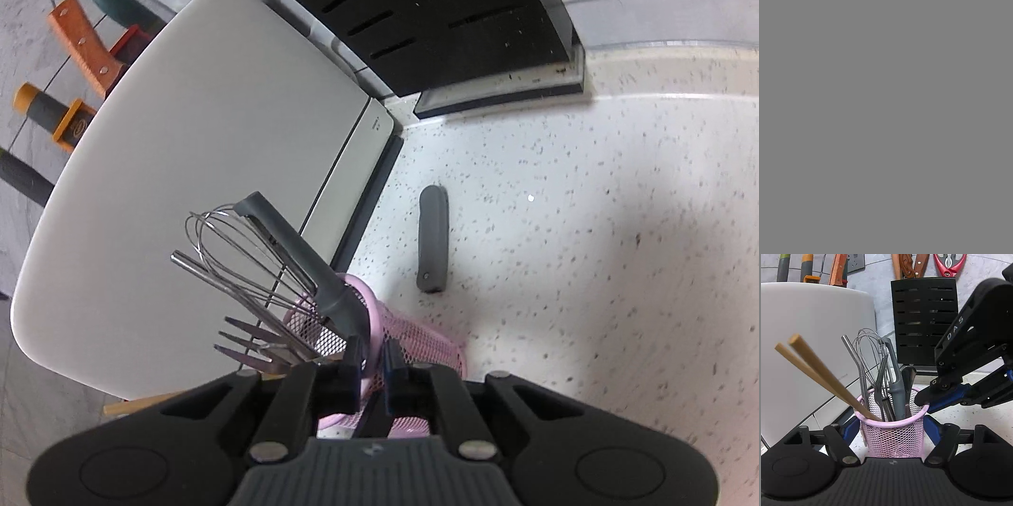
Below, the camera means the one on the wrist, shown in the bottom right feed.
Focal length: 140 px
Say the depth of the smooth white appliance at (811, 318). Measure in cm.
Around 19.1 cm
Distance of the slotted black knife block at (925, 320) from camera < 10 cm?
No
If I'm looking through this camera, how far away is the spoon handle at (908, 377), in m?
Around 0.141 m
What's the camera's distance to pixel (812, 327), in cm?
Around 19.6 cm
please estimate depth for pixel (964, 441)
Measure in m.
Around 0.080 m
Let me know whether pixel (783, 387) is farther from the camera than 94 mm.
Yes
